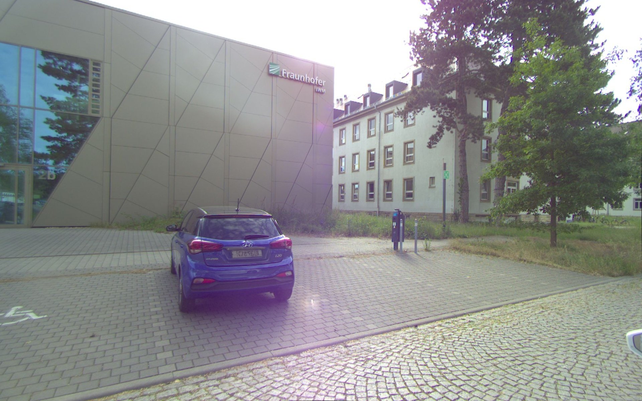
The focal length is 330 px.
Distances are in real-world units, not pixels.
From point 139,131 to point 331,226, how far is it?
10300 mm

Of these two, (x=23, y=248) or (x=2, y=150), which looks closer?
(x=23, y=248)

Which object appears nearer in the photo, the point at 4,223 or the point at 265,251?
the point at 265,251

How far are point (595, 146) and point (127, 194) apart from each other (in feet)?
61.9

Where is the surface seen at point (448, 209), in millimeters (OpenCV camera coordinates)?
(10529, 506, 27599)

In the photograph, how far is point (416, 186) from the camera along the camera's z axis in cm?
3085

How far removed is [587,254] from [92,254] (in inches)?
527

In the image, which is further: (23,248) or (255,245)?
(23,248)

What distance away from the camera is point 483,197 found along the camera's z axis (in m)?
29.4

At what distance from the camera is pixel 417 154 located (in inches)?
1211

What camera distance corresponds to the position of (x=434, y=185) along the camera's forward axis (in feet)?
95.0

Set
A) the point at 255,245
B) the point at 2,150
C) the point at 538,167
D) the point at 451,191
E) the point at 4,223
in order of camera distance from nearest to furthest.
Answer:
the point at 255,245 → the point at 538,167 → the point at 4,223 → the point at 451,191 → the point at 2,150

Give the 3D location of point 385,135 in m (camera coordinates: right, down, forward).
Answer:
(6.52, -6.84, 34.71)

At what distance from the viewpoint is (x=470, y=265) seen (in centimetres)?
884

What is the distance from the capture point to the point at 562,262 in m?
9.45

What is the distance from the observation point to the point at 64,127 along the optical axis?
1337 inches

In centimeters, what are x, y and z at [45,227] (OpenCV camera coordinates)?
(-1126, 96, 1335)

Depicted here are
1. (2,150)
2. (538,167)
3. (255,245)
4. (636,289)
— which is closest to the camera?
(255,245)

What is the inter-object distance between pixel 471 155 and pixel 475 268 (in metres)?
22.8

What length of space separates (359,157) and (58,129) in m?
32.0

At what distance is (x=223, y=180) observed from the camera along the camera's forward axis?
1795 centimetres

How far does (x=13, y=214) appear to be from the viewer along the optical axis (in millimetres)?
13701

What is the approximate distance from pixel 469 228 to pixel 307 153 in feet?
33.4
